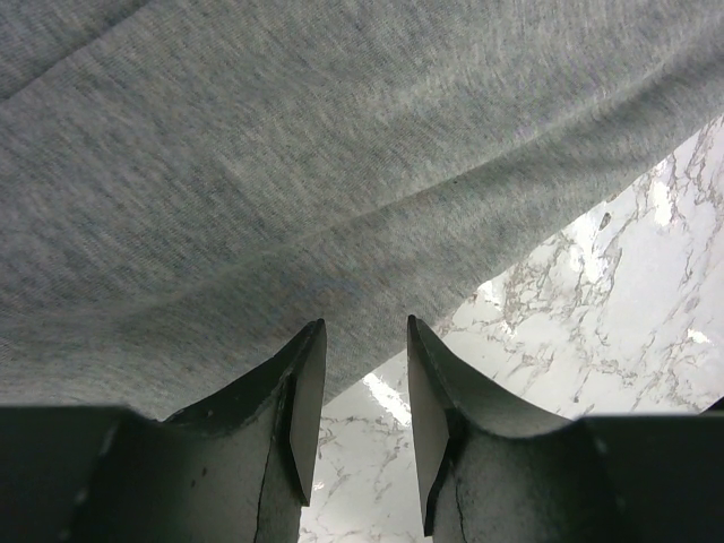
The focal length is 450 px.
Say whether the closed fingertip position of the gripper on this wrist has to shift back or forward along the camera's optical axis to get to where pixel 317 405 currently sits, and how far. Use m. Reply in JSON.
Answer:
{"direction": "back", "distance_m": 0.028}

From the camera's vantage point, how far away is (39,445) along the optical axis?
0.107 feet

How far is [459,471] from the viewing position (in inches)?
2.43

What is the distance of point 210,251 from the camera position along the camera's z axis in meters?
0.10

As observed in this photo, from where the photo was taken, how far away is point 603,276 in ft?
0.74

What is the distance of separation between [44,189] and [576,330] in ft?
0.79

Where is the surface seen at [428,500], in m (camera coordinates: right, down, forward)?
(0.013, 0.048, 0.093)

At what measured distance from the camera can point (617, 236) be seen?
0.21 metres

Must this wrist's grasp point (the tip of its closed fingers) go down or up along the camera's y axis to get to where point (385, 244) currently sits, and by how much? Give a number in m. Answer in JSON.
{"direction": "up", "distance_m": 0.028}

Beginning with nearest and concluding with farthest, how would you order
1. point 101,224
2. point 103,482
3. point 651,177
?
1. point 103,482
2. point 101,224
3. point 651,177

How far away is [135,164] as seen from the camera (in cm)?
9.6

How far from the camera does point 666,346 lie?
0.29m

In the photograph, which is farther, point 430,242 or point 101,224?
point 430,242

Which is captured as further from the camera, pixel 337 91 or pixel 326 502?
pixel 326 502

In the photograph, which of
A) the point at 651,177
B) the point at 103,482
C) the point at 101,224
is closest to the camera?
the point at 103,482

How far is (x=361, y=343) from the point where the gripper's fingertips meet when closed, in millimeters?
21

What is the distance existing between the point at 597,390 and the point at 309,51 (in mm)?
274

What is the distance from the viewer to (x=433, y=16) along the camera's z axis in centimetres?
11.8

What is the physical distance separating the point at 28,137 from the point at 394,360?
149 mm

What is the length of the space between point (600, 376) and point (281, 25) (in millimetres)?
269

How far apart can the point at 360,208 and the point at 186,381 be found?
86mm

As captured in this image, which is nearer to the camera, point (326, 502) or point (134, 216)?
point (134, 216)

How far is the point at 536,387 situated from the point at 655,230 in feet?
0.34

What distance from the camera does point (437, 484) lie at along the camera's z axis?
8.1 centimetres

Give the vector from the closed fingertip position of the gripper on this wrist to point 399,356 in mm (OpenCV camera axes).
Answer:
(15, 19, 47)

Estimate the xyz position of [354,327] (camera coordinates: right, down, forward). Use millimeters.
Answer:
(-5, 20, 163)

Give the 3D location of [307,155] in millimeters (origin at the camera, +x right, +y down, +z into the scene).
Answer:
(-15, -29, 111)
